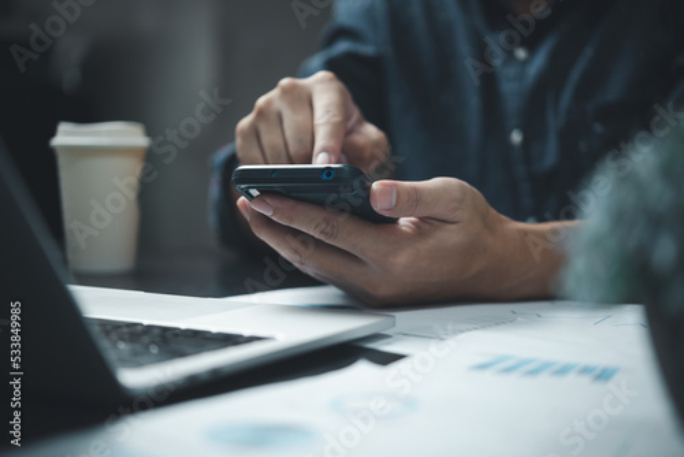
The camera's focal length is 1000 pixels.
[INFO] bigger of the white cup lid seen at column 101, row 134 and the paper coffee cup seen at column 100, row 193: The paper coffee cup.
